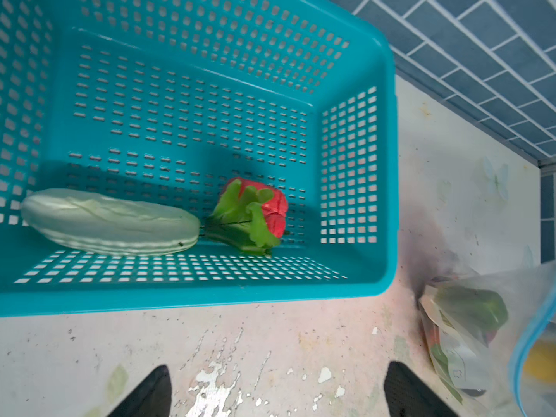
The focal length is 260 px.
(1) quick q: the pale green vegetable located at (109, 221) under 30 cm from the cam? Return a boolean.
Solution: True
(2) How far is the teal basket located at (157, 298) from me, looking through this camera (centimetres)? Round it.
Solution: Approx. 17 cm.
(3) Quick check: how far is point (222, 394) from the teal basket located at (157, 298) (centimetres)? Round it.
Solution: Approx. 18 cm.
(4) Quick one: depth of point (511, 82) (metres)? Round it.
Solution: Approx. 0.49 m.
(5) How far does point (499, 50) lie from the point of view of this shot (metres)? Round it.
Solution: Approx. 0.43 m.
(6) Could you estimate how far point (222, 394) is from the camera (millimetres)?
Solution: Approx. 275 mm.
